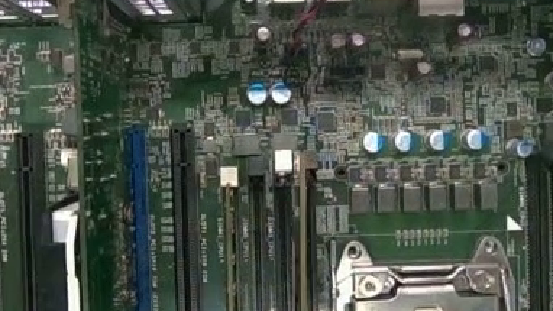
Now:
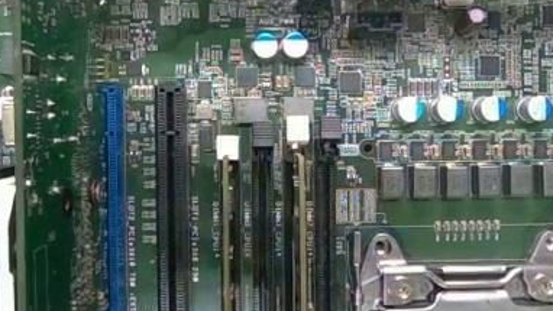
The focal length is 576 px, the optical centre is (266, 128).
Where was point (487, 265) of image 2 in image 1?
[437, 265]
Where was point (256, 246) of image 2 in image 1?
[253, 253]
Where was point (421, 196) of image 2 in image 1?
[384, 210]
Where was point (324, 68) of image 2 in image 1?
[305, 109]
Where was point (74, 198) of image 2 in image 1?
[114, 221]
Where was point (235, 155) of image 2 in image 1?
[235, 182]
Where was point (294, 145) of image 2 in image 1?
[281, 173]
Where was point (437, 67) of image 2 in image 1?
[396, 106]
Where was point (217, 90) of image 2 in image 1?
[220, 129]
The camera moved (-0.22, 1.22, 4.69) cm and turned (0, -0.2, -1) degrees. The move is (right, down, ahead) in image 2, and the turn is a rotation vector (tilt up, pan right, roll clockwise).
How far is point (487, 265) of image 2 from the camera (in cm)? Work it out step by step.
Same point in image 1: (437, 265)
Lens distortion: small
Without the rotation = (437, 265) rotated by (0, 0.2, 1) degrees = (437, 268)
Disparity in x = 437 − 487 = -50 px
Pixels from centre = 437 − 266 = 171 px
Depth = (focal length × move right − pixels from centre × move ahead) ÷ disparity = (576 × (-0.22) − 171 × 4.69) ÷ (-50) = (-126.72 − 801.99) ÷ (-50) = -928.71 ÷ (-50) = 18.6 cm
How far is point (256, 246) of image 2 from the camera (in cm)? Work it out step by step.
Same point in image 1: (253, 253)
Lens distortion: small
Without the rotation = (253, 253) rotated by (0, 0.2, 1) degrees = (253, 253)
Disparity in y = 253 − 246 = 7 px, too small to triangulate
Estimated depth ≈ 18.5 cm
